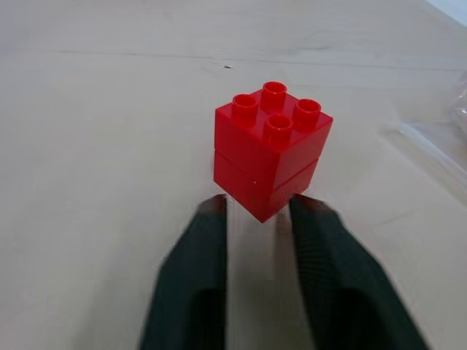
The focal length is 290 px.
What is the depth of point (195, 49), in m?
0.202
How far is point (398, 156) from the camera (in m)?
0.133
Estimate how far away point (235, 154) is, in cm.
9.4
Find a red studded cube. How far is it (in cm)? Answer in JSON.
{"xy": [271, 133], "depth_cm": 8.1}
